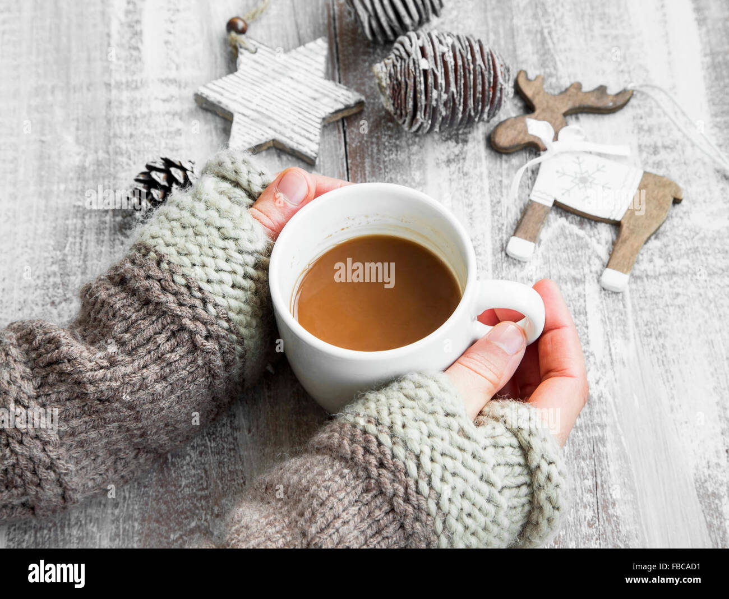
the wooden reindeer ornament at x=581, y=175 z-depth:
20.2 inches.
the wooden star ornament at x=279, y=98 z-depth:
20.4 inches.
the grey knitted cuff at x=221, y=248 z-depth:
16.6 inches.
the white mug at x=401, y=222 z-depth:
17.3 inches.
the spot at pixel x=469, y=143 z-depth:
20.6 inches.
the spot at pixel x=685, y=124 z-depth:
20.7 inches.
